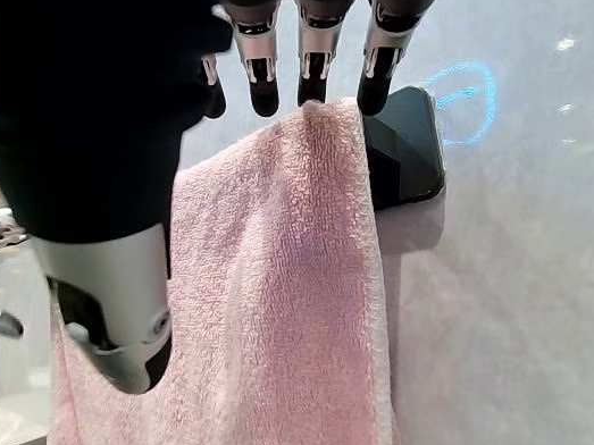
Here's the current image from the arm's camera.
Estimate the camera's range to the surface at [117, 308]. (in cm)

The surface at [117, 308] sits about 6.5 cm away.

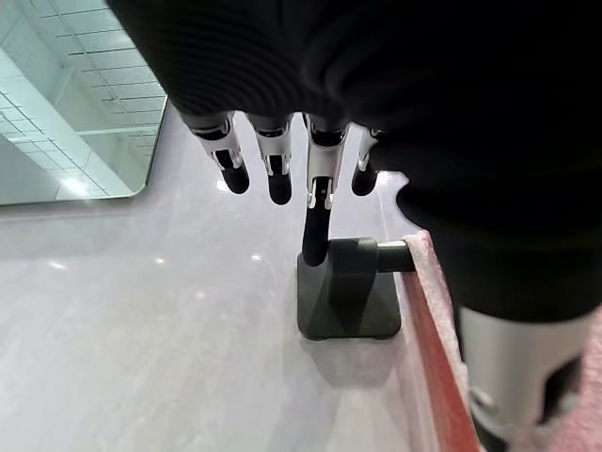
Estimate the camera's range to the surface at [404, 149]. (in cm)

The surface at [404, 149] sits about 6.3 cm away.

